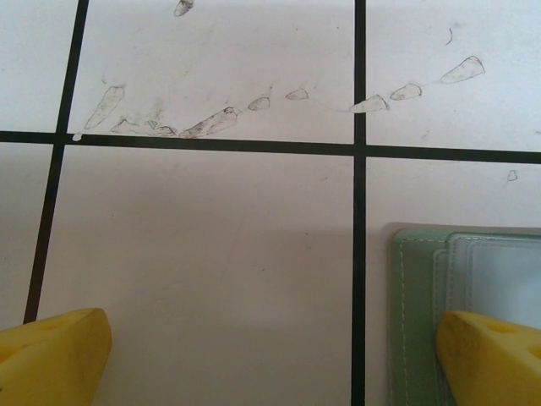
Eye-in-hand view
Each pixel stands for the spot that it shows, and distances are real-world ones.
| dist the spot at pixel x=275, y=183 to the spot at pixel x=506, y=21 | 97 millimeters |
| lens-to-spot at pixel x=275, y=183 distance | 107 millimeters |
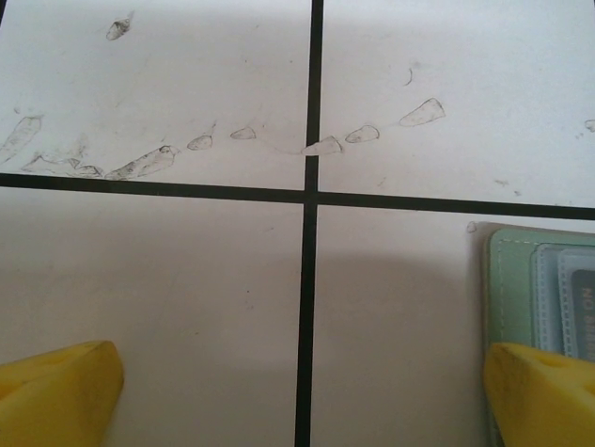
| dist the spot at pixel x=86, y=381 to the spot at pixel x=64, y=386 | 8 millimeters |
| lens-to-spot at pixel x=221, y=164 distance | 109 millimeters |
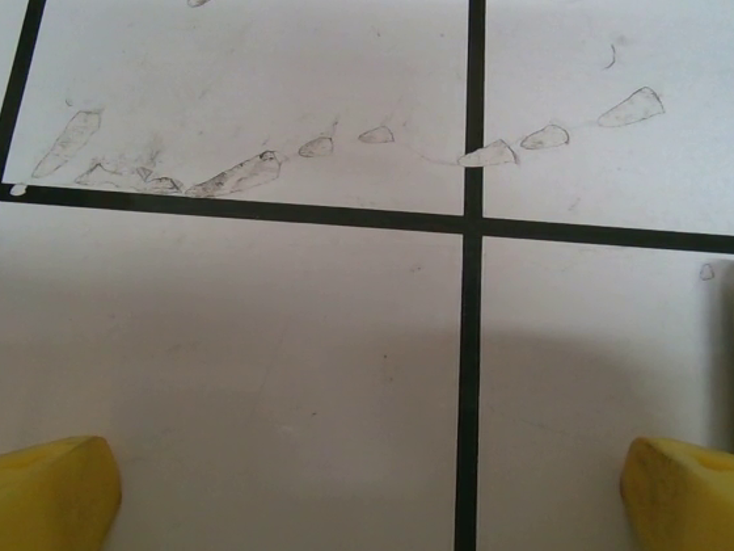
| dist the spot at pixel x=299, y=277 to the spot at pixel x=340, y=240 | 11 millimeters |
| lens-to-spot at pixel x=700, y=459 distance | 81 millimeters |
